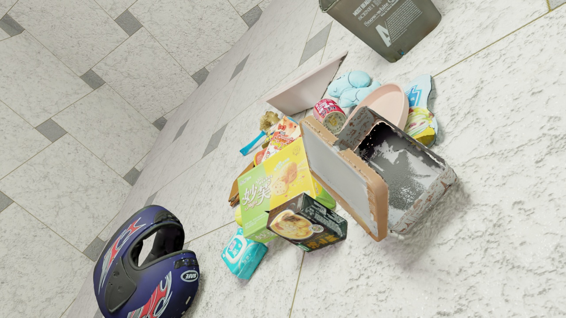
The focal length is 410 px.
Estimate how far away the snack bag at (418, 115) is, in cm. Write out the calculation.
Edges: (426, 74), (427, 147)
Actual size parallel to the image plane ≈ 13.9 cm
Apparent size = √((427 − 426)² + (147 − 74)²) = 73 px
Distance = focal length × actual size / apparent size = 410 × 13.9 / 73 = 78.1 cm
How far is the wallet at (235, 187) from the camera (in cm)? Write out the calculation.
Edges: (253, 160), (232, 206)
Actual size parallel to the image plane ≈ 15.3 cm
Apparent size = √((253 − 232)² + (206 − 160)²) = 51 px
Distance = focal length × actual size / apparent size = 410 × 15.3 / 51 = 123.0 cm
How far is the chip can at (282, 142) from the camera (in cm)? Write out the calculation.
Edges: (254, 157), (299, 127)
Actual size parallel to the image plane ≈ 14.6 cm
Apparent size = √((299 − 254)² + (157 − 127)²) = 54 px
Distance = focal length × actual size / apparent size = 410 × 14.6 / 54 = 110.9 cm
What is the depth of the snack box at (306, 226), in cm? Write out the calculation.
Edges: (266, 211), (346, 237)
Actual size parallel to the image plane ≈ 16.0 cm
Apparent size = √((346 − 266)² + (237 − 211)²) = 84 px
Distance = focal length × actual size / apparent size = 410 × 16.0 / 84 = 78.1 cm
